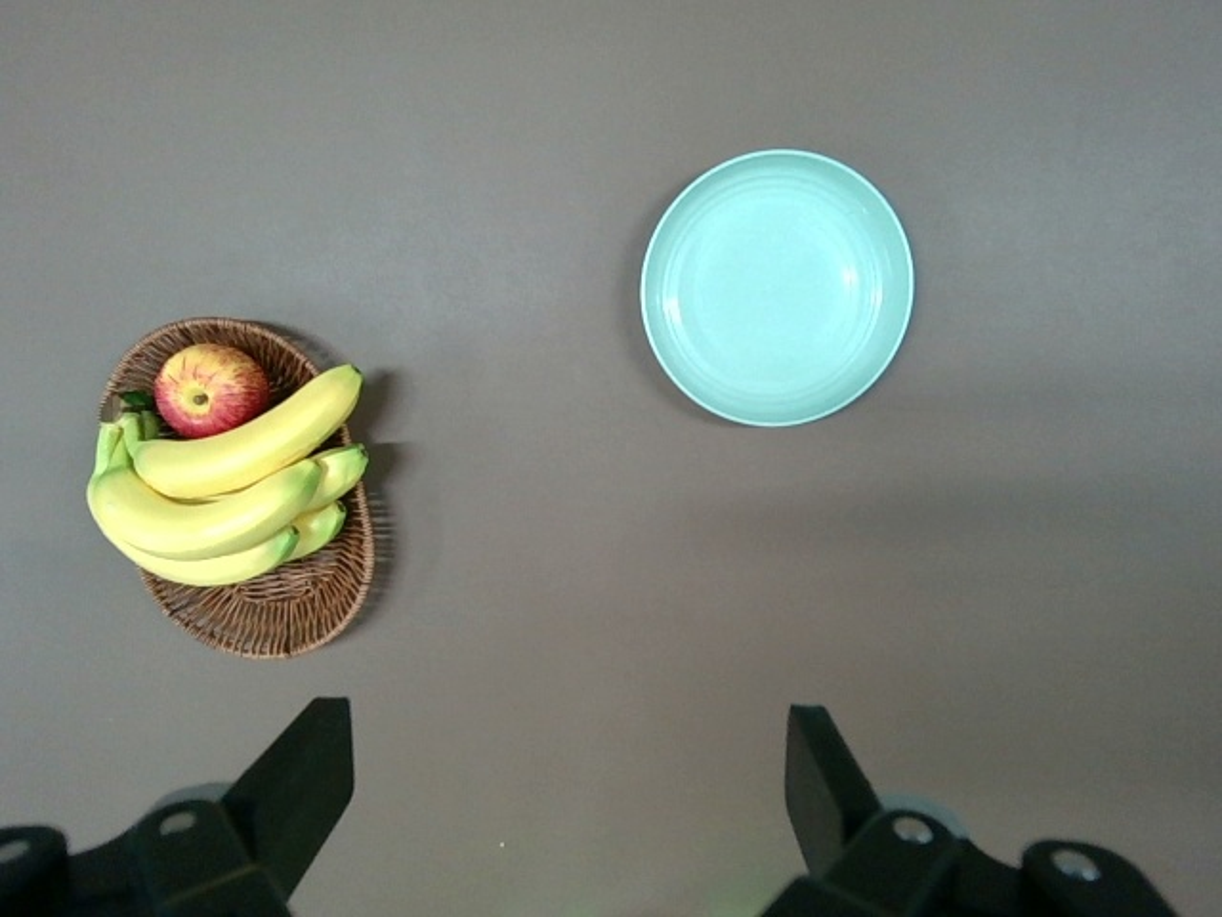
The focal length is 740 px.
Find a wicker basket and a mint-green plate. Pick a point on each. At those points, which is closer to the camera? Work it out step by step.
Wicker basket: at (291, 610), depth ≈ 62.2 cm
Mint-green plate: at (778, 262), depth ≈ 55.5 cm
Compare the depths: 55.5 < 62.2
Answer: mint-green plate
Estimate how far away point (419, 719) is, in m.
0.651
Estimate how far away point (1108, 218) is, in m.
0.544
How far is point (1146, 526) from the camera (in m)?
0.584
